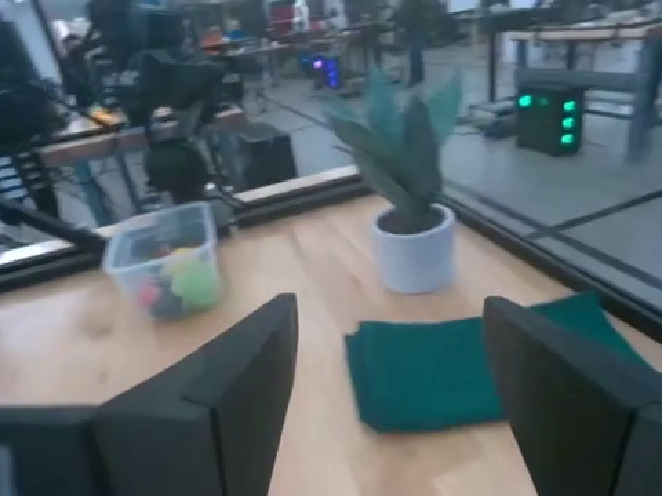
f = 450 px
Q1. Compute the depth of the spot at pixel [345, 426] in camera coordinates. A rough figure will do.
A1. 0.3 metres.

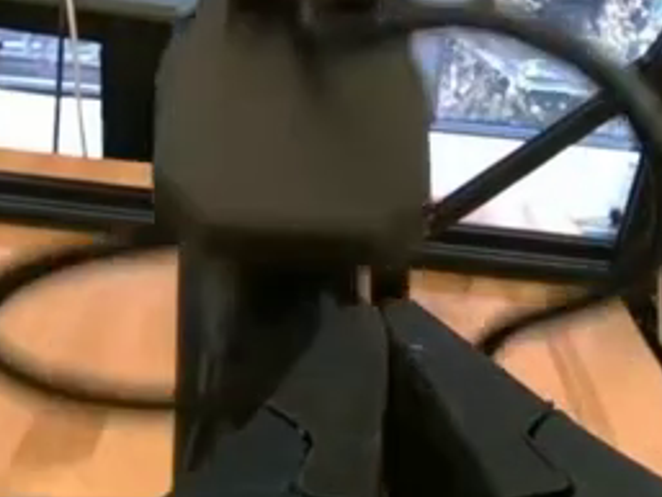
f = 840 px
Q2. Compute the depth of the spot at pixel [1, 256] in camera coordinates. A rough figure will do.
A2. 0.7 metres.

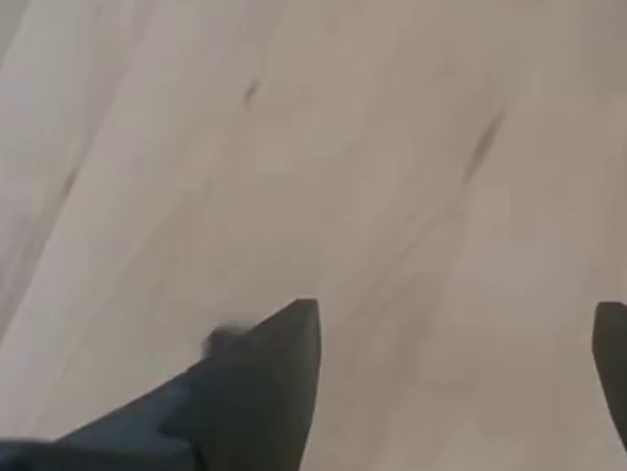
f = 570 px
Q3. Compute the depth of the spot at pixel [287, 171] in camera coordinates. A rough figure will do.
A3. 0.2 metres.

